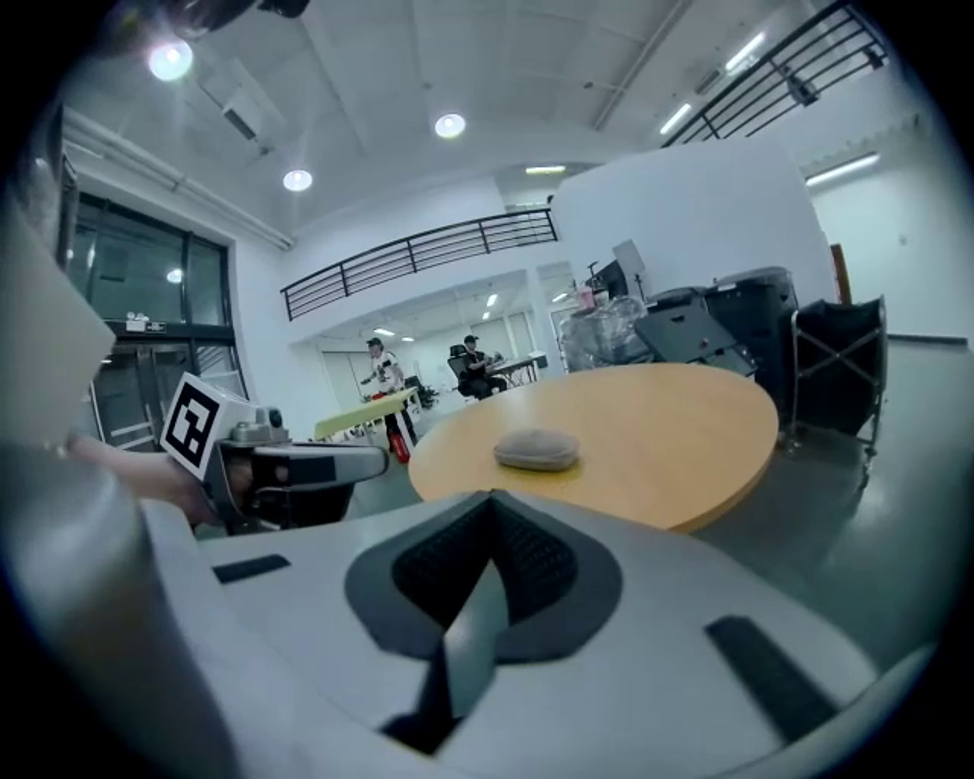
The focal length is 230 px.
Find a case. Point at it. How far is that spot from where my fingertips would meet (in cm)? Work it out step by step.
Where the fingertips would meet: at (474, 490), depth ~ 10.7 cm
Case: at (534, 449), depth ~ 39.3 cm
Ahead = object depth - fingertip depth = 39.3 - 10.7 = 28.6 cm
Right of the fingertips ~ 8.8 cm
Down from the fingertips ~ 6.7 cm
Distance = sqrt(ahead**2 + right**2 + down**2) = sqrt(28.6**2 + 8.8**2 + 6.7**2) = 30.7 cm
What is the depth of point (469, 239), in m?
4.06
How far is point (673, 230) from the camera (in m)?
1.71
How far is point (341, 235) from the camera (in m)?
3.95
